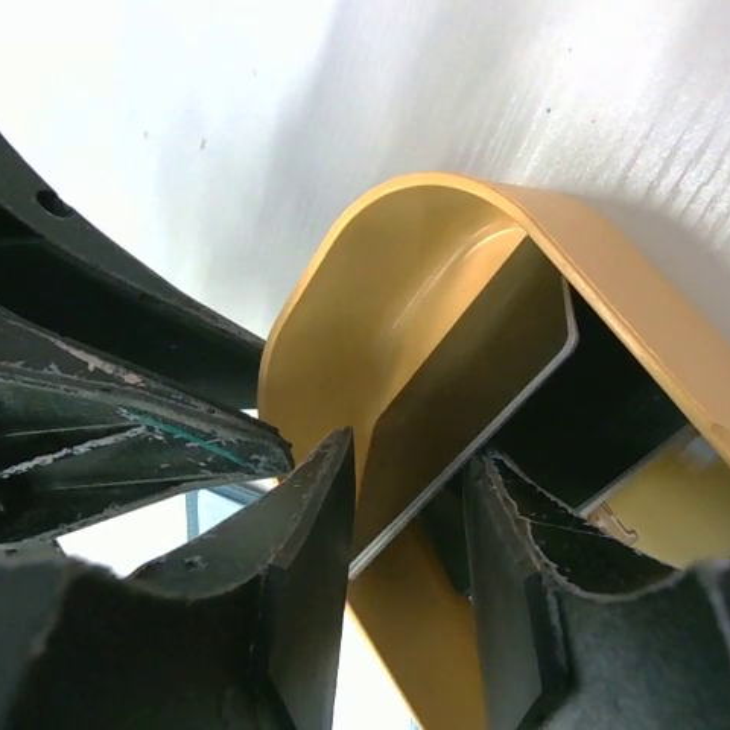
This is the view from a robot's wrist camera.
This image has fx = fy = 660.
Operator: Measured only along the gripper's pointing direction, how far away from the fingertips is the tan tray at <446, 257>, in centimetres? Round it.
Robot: ~5 cm
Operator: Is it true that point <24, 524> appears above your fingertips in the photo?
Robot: no
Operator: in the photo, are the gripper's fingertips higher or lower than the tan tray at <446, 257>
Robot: lower
